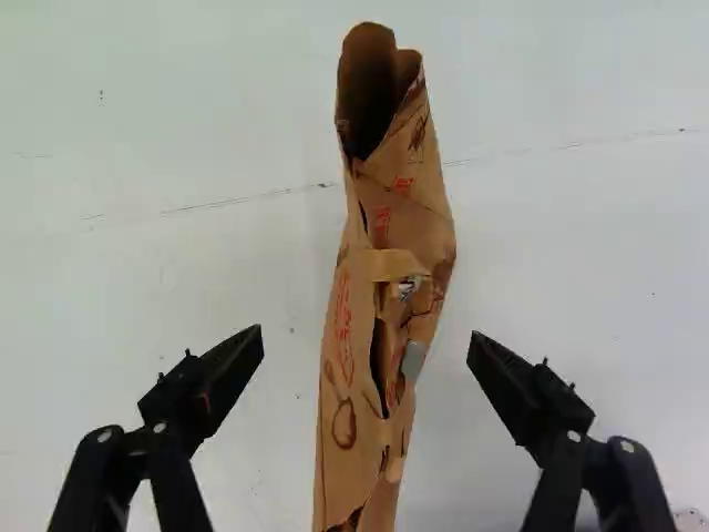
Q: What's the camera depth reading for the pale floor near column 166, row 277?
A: 582 mm
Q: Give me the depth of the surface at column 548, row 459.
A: 95 mm
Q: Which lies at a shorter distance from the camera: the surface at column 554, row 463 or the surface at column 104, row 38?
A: The surface at column 554, row 463
